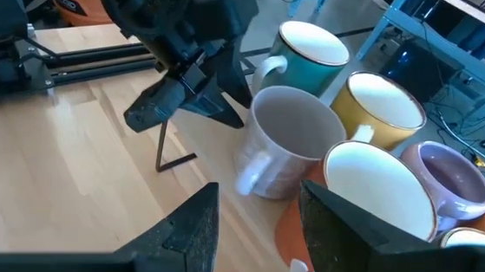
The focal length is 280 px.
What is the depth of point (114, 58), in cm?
61.8
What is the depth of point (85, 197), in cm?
41.8
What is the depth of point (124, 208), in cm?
42.3
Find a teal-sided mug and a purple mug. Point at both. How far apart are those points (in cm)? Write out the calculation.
Teal-sided mug: pixel (306, 61), depth ≈ 32.0 cm
Purple mug: pixel (453, 179), depth ≈ 28.7 cm
Difference across the image ≈ 19.4 cm
Depth difference = 32.0 - 28.7 = 3.3 cm
Total distance = √(difference across the image² + depth difference²) = √(19.4² + 3.3²) = 19.7 cm
